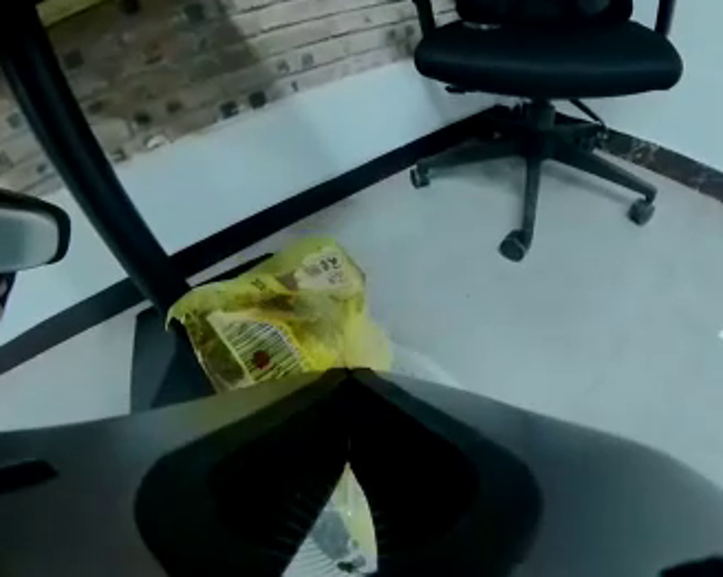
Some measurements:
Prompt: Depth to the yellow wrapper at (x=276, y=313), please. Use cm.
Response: It's 12.4 cm away.

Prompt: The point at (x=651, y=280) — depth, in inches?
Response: Close to 23.7 in.

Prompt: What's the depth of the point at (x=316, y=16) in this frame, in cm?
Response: I'd say 64.6 cm.

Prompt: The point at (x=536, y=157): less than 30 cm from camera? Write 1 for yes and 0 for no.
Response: 0

